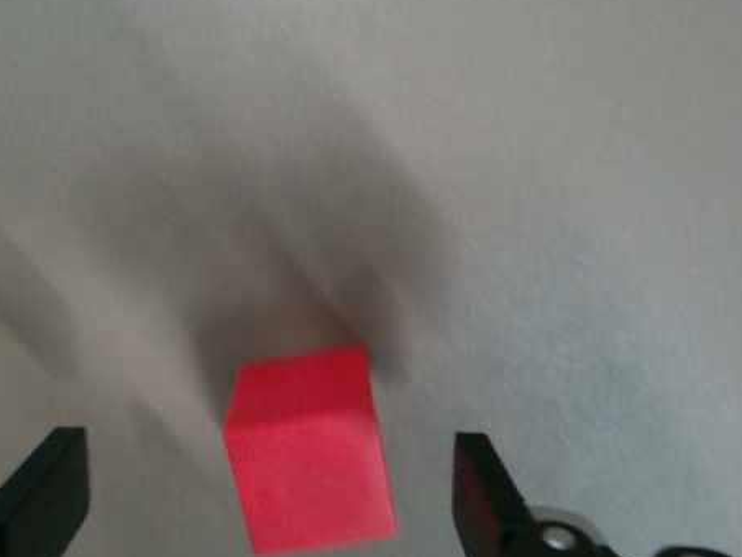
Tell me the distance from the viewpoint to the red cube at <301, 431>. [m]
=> 0.142 m.
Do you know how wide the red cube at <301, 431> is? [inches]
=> 1.3 in.
